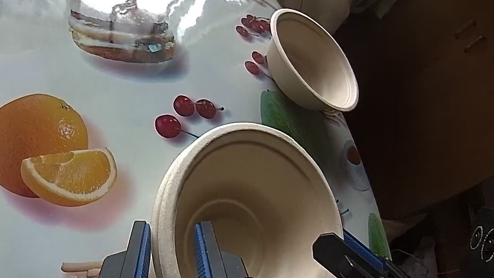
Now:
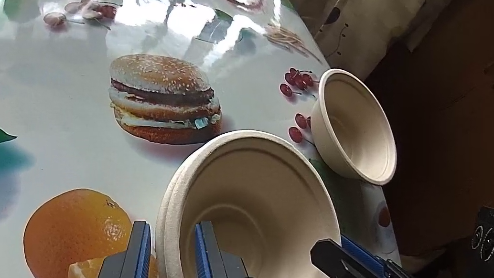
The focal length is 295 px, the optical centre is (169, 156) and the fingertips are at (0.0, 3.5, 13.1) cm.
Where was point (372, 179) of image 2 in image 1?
[334, 105]
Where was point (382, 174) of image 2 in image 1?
[345, 103]
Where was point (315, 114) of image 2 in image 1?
[271, 51]
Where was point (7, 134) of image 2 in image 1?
out of view
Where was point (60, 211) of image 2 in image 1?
[18, 112]
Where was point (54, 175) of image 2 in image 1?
[14, 83]
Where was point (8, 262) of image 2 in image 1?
out of view
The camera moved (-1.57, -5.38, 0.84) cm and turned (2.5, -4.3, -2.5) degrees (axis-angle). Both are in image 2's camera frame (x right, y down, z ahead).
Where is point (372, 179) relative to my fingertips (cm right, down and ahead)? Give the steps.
Match in image 1: (334, 105)
Lens distortion: too large to triangulate
Depth by eye ~ 23.0 cm
Right of the camera ~ 19.1 cm
Down from the camera ~ 2.2 cm
From the fingertips = (right, down, depth) - fingertips = (19.1, 2.2, 23.0) - (0.0, 3.5, 13.1) = (19.1, -1.3, 9.9) cm
If I closed now, would that point be between the fingertips? no
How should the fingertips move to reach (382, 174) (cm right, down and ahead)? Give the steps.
Match in image 1: (345, 103)
Lens distortion: too large to triangulate
Depth by eye ~ 24.9 cm
Right of the camera ~ 22.2 cm
Down from the camera ~ 1.9 cm
From the fingertips = (right, down, depth) - fingertips = (22.2, 1.9, 24.9) - (0.0, 3.5, 13.1) = (22.2, -1.6, 11.8) cm
If I closed now, would that point be between the fingertips? no
